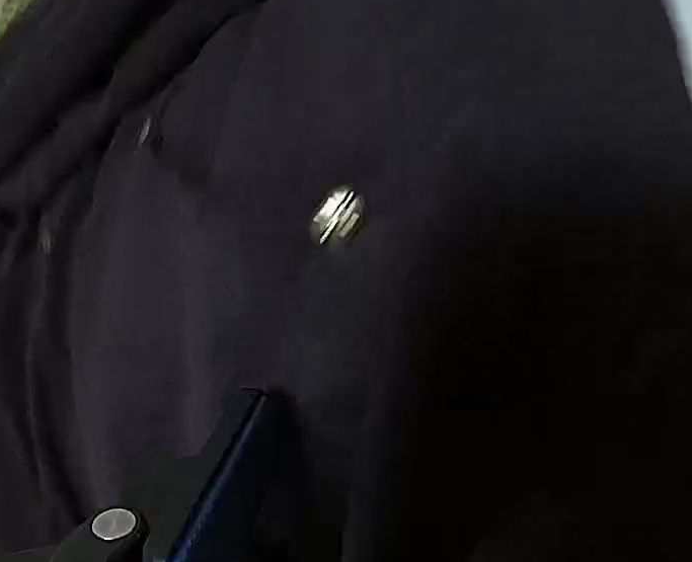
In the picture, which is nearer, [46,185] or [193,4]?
[193,4]

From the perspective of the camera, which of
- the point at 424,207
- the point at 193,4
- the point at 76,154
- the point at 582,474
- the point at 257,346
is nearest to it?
the point at 582,474

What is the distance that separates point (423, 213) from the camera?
10.8 centimetres

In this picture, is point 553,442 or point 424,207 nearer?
point 553,442

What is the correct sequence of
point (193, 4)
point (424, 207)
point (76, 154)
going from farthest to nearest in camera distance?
point (76, 154), point (193, 4), point (424, 207)

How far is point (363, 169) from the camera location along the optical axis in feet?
0.426

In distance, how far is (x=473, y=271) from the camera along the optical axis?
99 mm

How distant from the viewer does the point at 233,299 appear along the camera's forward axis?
14.9 centimetres

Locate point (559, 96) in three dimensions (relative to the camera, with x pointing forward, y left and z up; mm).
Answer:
(103, -37, 33)

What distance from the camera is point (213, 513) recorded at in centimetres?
8.8

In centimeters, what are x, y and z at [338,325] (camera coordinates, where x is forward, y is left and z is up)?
(11.9, 0.1, -0.8)

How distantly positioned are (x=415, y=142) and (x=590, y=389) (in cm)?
5.8

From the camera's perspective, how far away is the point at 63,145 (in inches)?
11.72

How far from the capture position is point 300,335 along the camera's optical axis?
128 mm

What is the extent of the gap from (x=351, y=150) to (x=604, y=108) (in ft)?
0.184

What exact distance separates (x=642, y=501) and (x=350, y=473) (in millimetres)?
52

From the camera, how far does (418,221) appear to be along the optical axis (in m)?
0.108

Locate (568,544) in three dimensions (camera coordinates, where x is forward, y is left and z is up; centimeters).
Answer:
(8.0, -3.0, -3.9)

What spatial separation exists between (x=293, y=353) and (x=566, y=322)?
2.28 inches

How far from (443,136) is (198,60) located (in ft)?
0.504

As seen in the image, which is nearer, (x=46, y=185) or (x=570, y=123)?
(x=570, y=123)

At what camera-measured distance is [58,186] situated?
311 mm

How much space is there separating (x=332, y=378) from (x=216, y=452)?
0.027 m
